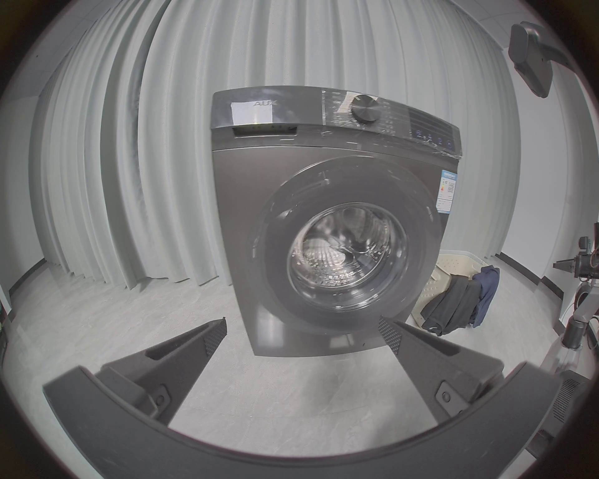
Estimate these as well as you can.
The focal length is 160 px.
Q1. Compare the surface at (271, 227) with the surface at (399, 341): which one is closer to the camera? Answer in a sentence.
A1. Between the surface at (271, 227) and the surface at (399, 341), the one more in the foreground is the surface at (399, 341).

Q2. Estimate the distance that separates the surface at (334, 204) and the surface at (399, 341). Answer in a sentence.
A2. The distance separating the surface at (334, 204) and the surface at (399, 341) is roughly 27.0 centimeters.

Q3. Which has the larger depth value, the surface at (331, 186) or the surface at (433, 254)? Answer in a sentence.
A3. Depth comparison of the surface at (331, 186) and the surface at (433, 254): the farther is the surface at (433, 254).

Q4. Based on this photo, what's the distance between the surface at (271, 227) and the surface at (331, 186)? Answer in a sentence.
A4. The Euclidean distance from the surface at (271, 227) to the surface at (331, 186) measures 13.8 centimeters.

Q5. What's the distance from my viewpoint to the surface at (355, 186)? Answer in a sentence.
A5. The distance between the lens and the surface at (355, 186) is 28.9 centimeters.

